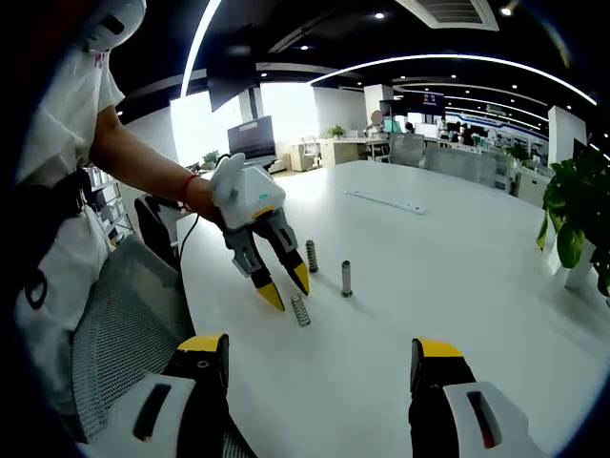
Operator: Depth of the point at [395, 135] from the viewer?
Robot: About 230.7 cm.
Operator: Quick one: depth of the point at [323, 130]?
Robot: About 474.1 cm.
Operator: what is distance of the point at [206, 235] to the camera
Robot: About 53.8 cm.
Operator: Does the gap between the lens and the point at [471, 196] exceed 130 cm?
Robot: No.
